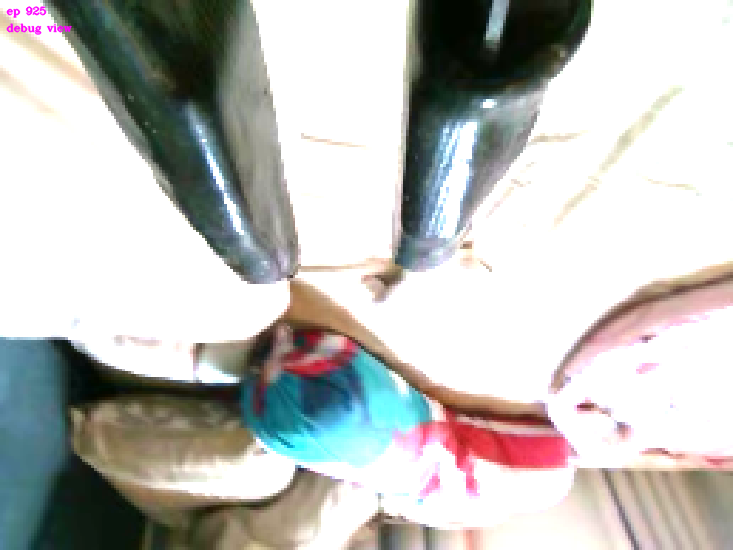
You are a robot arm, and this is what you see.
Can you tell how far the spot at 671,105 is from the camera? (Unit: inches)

Roughly 18.8 inches

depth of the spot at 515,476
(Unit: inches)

Roughly 39.4 inches

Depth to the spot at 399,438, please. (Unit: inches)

Roughly 30.9 inches

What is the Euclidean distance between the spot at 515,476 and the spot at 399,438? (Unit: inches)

Roughly 14.9 inches

